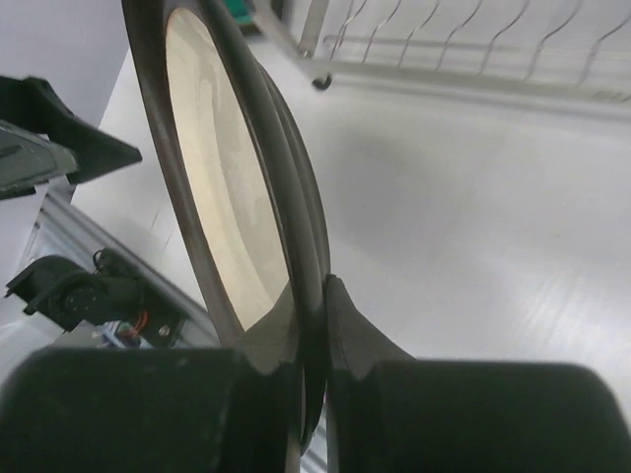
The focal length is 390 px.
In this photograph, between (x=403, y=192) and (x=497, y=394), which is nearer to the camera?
(x=497, y=394)

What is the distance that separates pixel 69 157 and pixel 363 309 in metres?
0.30

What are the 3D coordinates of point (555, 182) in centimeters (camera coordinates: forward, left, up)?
(34.5, -21.6, 5.3)

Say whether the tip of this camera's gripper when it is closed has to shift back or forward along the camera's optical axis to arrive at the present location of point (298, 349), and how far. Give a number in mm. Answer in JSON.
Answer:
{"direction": "back", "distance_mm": 67}

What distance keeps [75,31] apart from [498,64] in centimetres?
63.5

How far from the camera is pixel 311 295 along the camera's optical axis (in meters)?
0.10

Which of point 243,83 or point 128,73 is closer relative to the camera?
point 243,83

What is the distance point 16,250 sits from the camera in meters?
0.70

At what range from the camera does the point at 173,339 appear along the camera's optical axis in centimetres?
52.2

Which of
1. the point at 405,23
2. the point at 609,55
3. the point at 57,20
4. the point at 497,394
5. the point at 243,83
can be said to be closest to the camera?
the point at 497,394

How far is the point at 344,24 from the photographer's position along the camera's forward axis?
1.481ft

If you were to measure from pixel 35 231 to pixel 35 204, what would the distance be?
0.164 ft

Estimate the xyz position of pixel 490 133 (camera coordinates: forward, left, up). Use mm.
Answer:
(373, -170, 106)

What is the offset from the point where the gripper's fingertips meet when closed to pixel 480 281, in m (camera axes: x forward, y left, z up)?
(0.216, -0.158, -0.020)

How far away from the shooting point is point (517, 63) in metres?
0.36

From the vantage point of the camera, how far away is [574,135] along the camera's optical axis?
0.34 m

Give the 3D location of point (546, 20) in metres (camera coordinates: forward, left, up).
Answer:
(0.356, -0.215, 0.207)

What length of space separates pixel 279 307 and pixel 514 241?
31.4cm

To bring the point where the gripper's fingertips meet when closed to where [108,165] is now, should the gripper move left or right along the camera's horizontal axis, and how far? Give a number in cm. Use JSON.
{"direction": "left", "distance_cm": 19.3}

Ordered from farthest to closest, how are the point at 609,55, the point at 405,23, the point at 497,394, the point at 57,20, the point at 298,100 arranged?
the point at 57,20 > the point at 298,100 > the point at 405,23 > the point at 609,55 > the point at 497,394

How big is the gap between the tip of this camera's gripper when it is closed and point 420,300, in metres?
0.27

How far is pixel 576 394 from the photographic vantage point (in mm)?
32

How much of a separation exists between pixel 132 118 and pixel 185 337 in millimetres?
362

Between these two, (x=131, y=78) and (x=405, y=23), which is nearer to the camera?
(x=405, y=23)

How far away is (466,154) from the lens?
1.251 ft

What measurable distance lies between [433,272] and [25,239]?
28.86 inches

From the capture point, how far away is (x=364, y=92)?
437mm
